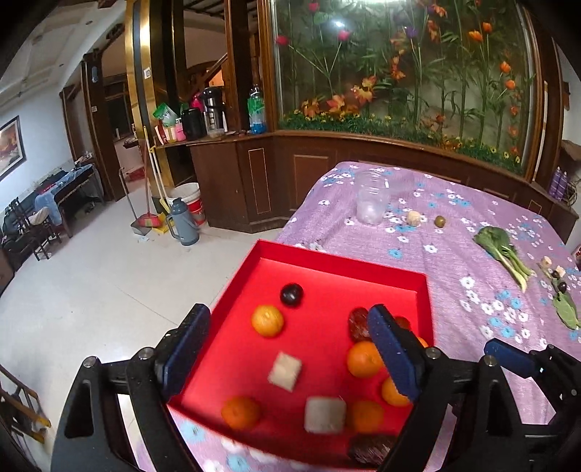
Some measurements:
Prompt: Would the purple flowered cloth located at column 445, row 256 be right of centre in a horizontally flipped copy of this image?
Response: no

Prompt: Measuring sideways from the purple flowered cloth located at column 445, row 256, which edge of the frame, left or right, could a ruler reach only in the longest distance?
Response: left

